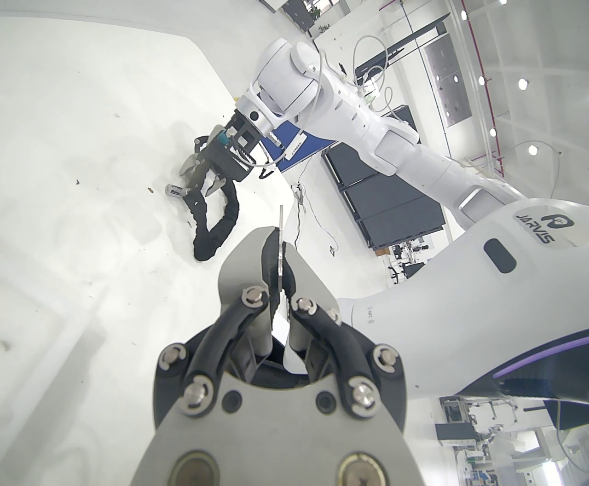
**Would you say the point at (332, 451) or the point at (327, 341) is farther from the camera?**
the point at (327, 341)

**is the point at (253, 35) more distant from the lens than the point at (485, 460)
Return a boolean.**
false

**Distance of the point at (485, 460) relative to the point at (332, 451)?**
7.20 m

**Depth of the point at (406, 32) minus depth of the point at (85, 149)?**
4.00 m

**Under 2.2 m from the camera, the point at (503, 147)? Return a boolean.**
false

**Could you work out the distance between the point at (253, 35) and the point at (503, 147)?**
5.57 m

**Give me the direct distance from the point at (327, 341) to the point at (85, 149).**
0.39 m

